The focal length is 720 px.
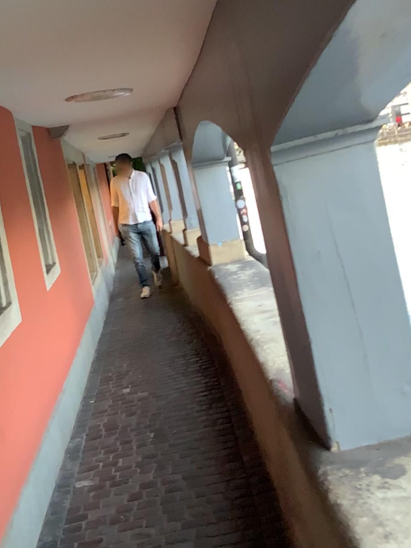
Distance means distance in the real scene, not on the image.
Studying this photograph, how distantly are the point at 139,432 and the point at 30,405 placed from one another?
2.84 ft

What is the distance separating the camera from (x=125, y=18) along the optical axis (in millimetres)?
2204

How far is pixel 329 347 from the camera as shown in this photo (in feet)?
6.67

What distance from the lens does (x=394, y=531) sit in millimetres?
1572

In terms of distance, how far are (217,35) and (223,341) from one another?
7.28ft

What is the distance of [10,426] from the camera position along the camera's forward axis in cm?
318

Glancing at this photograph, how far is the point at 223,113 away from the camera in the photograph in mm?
2420

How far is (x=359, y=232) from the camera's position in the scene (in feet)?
6.35

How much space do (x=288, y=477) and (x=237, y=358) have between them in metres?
1.43

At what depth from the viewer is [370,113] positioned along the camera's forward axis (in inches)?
69.2

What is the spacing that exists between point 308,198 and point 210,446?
233 centimetres

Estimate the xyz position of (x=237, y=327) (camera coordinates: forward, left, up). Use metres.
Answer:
(4.11, -0.18, -0.30)

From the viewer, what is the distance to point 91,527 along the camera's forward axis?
3258 millimetres

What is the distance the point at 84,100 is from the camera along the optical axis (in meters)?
4.21

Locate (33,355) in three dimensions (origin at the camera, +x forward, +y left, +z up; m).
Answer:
(3.94, 0.92, -0.43)

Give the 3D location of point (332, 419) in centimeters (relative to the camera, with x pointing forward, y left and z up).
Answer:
(203, -35, -40)

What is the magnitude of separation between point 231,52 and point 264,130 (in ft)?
1.15
